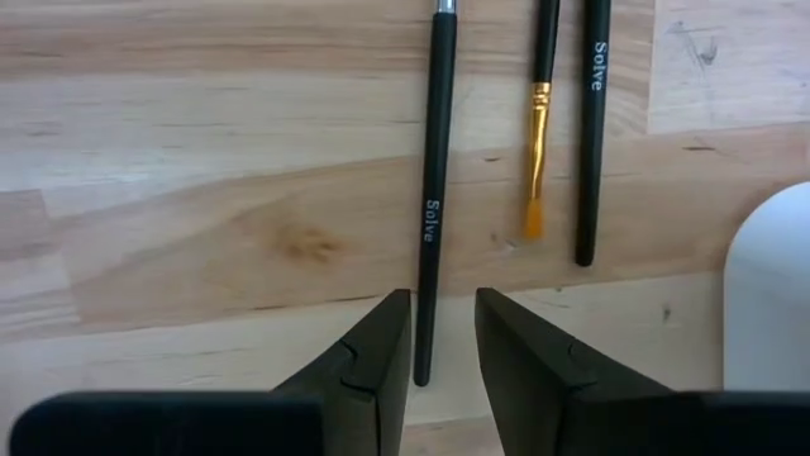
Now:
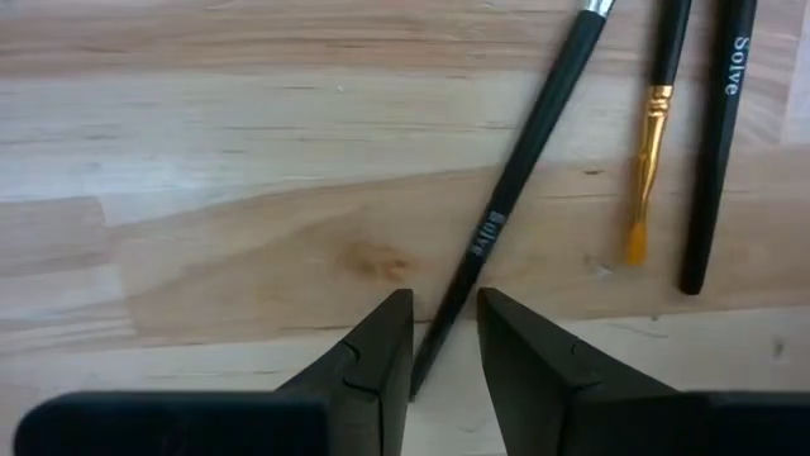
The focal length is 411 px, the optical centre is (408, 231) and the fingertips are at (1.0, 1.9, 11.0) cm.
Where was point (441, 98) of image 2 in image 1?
[355, 96]
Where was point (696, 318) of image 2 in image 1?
[594, 289]
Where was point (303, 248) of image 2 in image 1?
[237, 234]
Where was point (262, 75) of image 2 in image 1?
[194, 77]
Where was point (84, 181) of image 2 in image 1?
[28, 176]
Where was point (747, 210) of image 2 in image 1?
[628, 192]
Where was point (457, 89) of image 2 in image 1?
[372, 88]
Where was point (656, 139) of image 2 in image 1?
[540, 130]
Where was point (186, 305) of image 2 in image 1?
[129, 291]
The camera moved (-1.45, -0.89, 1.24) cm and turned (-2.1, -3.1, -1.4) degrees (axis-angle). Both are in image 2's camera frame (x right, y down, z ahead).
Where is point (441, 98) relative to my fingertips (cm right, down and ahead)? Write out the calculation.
Match in image 1: (355, 96)
Lens distortion: small
Corrected for the turn = (355, 96) rotated by (2.1, 3.1, 1.4) degrees = (380, 79)
Disparity in x = 380 - 441 = -61 px
Pixels from centre = 380 - 408 = -28 px
Depth = (focal length * move right - pixels from centre * move ahead) / disparity = (411 * (-1.45) - (-28) * 1.24) / (-61) = (-595.95 - (-34.72)) / (-61) = -561.23 / (-61) = 9.2 cm
Right of the camera = (x - centre x) * depth / focal length = (441 - 408) * 9.2 / 411 = 0.7 cm
Down from the camera = (y - centre y) * depth / focal length = (98 - 231) * 9.2 / 411 = -3.0 cm
Offset = (right, down, depth) - fingertips = (0.7, -3.0, 9.2) - (1.0, 1.9, 11.0) = (-0.3, -4.9, -1.8) cm
Would the fingertips close on that exact spot? no
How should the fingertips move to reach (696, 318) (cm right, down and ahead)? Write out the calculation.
Match in image 1: (594, 289)
Lens distortion: small
Corrected for the turn = (594, 289) rotated by (2.1, 3.1, 1.4) degrees = (619, 280)
Disparity in x = 619 - 696 = -77 px
Pixels from centre = 619 - 408 = 211 px
Depth = (focal length * move right - pixels from centre * move ahead) / disparity = (411 * (-1.45) - 211 * 1.24) / (-77) = (-595.95 - 261.64) / (-77) = -857.59 / (-77) = 11.1 cm
Right of the camera = (x - centre x) * depth / focal length = (696 - 408) * 11.1 / 411 = 7.8 cm
Down from the camera = (y - centre y) * depth / focal length = (318 - 231) * 11.1 / 411 = 2.3 cm
Offset = (right, down, depth) - fingertips = (7.8, 2.3, 11.1) - (1.0, 1.9, 11.0) = (6.8, 0.4, 0.1) cm
Would the fingertips close on that exact spot? no
